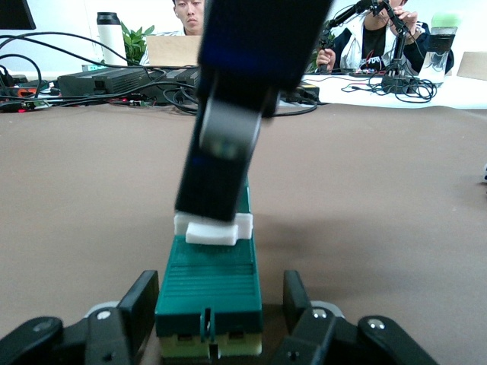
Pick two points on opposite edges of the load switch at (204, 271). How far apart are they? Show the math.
True size ≈ 4.3 cm
Edge pixels: (165, 274), (257, 267)
Size in pixels = sqrt((257 - 165)^2 + (274 - 267)^2) = 92 px
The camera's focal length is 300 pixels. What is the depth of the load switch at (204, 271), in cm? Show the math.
Depth = focal length * true size / size in pixels = 300 * 4.3 / 92 = 14.0 cm
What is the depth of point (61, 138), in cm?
41.7
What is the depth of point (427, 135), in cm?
43.1
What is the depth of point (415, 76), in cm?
85.0
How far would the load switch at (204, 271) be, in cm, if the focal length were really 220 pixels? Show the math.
Depth = focal length * true size / size in pixels = 220 * 4.3 / 92 = 10.3 cm
